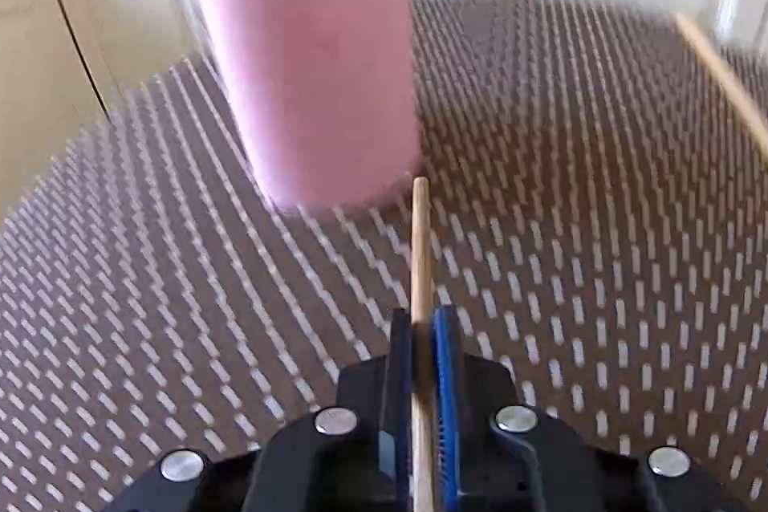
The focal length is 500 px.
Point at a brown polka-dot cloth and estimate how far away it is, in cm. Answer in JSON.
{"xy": [619, 253], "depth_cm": 18.9}
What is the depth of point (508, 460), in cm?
6.8
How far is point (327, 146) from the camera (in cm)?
18.5
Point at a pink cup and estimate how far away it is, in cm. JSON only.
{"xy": [312, 32], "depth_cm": 15.0}
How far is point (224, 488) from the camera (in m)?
0.067
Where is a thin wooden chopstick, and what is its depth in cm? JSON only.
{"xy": [428, 503], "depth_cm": 9.4}
